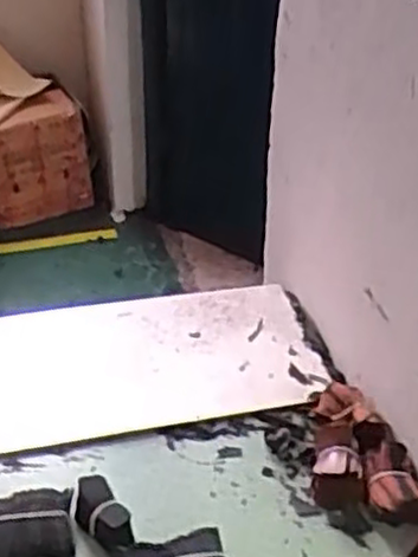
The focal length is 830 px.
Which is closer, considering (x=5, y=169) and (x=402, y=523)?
(x=402, y=523)

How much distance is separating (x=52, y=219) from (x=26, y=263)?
0.22m

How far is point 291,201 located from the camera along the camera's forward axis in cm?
104.2

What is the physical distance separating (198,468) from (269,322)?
24.9 cm

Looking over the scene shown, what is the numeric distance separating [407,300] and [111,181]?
7.293 ft

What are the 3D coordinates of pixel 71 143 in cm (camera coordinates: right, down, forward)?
(-44.8, -43.9, 271.9)

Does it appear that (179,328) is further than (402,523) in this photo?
Yes

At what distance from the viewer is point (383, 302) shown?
32.63 inches

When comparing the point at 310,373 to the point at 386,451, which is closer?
the point at 386,451

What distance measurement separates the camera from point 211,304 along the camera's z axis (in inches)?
40.99

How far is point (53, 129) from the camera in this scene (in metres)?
2.65

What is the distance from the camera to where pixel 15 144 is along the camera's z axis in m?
2.68

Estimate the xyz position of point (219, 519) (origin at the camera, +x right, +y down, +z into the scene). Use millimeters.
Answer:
(10, 222, 759)

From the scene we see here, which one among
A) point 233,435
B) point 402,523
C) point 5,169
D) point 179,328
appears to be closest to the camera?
point 402,523

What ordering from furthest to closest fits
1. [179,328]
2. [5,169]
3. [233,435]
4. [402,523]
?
[5,169] > [179,328] > [233,435] > [402,523]

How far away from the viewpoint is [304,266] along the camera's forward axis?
102.1 cm

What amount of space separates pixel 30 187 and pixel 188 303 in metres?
1.79

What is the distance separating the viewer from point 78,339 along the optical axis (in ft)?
3.27

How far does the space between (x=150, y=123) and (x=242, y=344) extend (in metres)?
1.99

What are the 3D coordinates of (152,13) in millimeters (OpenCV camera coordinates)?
(-173, -801, 2552)

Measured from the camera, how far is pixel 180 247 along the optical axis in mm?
2654

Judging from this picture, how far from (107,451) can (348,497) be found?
0.782 feet

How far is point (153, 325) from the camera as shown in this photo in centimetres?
98.4
